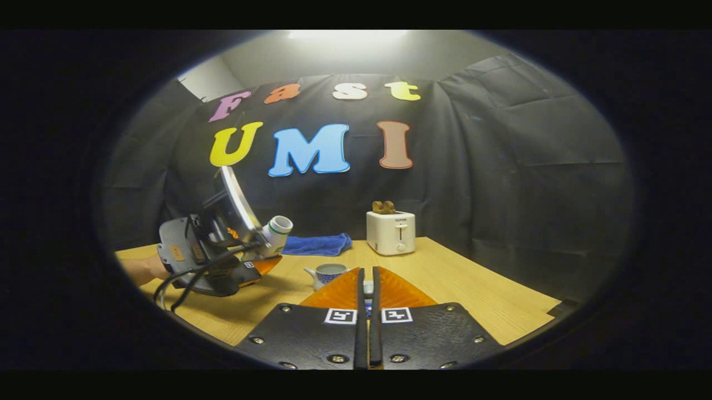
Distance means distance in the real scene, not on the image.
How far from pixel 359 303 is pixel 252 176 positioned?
0.846 meters

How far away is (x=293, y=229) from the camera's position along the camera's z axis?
0.754m

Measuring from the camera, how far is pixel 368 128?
75.3cm

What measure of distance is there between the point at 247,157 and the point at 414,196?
835 mm

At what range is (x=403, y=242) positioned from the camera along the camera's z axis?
20.41 inches

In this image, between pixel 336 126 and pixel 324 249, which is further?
pixel 336 126

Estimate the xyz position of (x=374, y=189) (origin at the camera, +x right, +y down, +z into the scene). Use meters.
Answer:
(0.076, -0.073, 0.752)

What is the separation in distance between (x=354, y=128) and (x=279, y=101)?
1.702 ft

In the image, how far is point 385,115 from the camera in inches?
30.13

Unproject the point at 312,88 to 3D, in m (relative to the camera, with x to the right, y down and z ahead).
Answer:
(-0.258, -0.773, 0.802)

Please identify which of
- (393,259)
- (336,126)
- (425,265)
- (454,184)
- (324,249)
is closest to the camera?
(425,265)

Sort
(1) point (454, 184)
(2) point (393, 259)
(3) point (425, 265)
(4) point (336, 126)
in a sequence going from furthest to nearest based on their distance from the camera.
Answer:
(4) point (336, 126) > (1) point (454, 184) > (2) point (393, 259) > (3) point (425, 265)

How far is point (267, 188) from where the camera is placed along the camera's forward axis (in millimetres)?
732

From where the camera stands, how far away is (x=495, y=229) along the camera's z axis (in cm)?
49.5

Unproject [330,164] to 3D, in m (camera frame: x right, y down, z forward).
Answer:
(-0.113, -0.194, 0.734)

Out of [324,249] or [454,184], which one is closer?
[324,249]

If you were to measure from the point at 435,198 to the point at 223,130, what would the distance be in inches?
48.45

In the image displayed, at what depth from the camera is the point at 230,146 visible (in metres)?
0.733

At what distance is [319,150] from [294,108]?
358 mm

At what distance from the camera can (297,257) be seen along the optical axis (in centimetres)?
53.0

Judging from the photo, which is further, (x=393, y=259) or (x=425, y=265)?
(x=393, y=259)

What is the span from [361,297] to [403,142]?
2.614ft

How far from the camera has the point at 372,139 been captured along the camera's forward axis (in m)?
0.747
